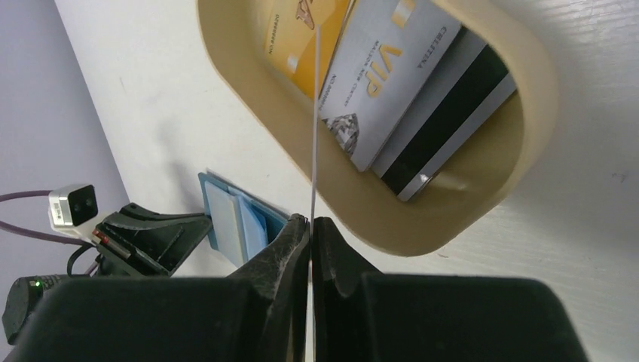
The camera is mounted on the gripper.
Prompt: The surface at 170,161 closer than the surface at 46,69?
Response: Yep

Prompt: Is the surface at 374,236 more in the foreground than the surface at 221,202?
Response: Yep

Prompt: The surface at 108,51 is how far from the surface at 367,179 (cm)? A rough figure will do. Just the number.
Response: 51

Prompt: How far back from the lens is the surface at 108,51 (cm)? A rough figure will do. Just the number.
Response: 49

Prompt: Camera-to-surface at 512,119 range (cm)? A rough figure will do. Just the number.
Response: 13

